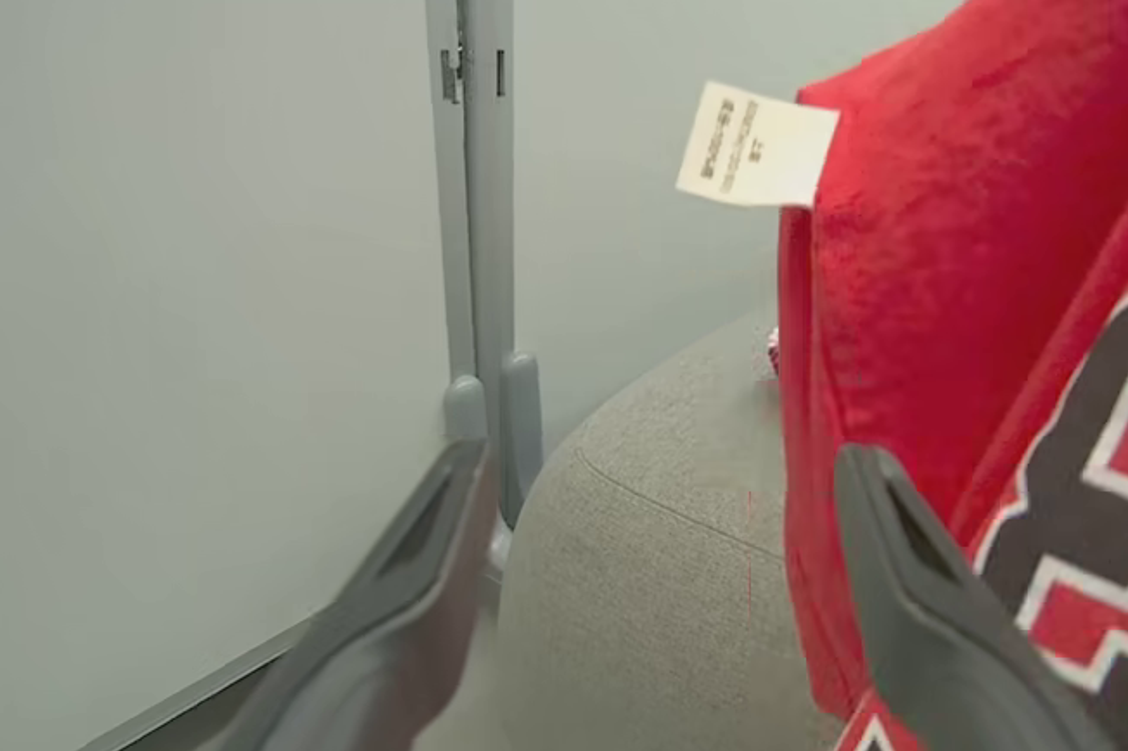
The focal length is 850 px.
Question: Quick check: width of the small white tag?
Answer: roughly 2.8 centimetres

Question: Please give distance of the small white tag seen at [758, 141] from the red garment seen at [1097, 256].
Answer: roughly 6.9 centimetres

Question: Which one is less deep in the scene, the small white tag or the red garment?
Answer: the red garment

